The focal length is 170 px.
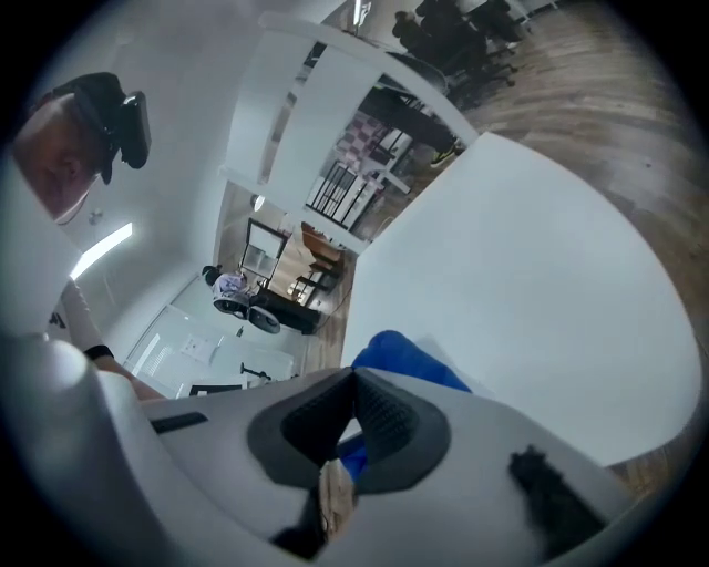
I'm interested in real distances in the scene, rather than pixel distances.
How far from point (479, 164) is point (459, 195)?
0.197 feet

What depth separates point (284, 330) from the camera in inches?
116.07

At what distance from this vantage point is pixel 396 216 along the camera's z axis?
141.3cm

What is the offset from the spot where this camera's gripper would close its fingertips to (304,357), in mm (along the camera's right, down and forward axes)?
(-704, 954, 2023)

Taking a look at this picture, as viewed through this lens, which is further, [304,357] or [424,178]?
[304,357]

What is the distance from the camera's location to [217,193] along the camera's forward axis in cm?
205.9

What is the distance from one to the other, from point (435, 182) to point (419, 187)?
49.13 inches

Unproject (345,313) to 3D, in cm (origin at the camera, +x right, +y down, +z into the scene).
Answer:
(-10.0, 27.9, 152.9)

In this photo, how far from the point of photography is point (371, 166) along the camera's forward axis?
1.170 metres

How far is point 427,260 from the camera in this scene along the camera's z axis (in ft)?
0.727

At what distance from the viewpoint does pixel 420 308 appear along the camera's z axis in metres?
0.200

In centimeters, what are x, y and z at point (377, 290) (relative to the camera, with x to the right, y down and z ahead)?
(3.9, 1.2, 30.4)

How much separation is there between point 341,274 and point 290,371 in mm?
1811

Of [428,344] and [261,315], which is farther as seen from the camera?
[261,315]

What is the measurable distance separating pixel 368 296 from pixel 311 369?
1.731 m

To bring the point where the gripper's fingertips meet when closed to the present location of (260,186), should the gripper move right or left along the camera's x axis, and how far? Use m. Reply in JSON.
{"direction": "left", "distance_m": 0.211}

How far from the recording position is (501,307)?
116 mm

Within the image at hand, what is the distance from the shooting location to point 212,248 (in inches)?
101.75

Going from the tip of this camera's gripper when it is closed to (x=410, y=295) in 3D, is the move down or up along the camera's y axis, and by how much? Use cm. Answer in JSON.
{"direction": "up", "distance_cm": 3.8}

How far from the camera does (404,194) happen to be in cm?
144.4

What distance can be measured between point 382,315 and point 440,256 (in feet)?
0.410

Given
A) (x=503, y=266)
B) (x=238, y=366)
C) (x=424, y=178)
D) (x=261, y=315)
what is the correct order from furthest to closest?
1. (x=238, y=366)
2. (x=261, y=315)
3. (x=424, y=178)
4. (x=503, y=266)

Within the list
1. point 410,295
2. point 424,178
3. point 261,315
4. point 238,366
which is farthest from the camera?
point 238,366

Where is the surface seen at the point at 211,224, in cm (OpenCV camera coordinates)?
(-258.7, -107.1, 232.7)

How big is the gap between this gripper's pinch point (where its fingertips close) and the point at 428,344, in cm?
10.8

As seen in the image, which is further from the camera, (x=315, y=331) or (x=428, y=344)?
(x=315, y=331)

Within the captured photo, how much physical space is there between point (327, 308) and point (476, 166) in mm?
1990
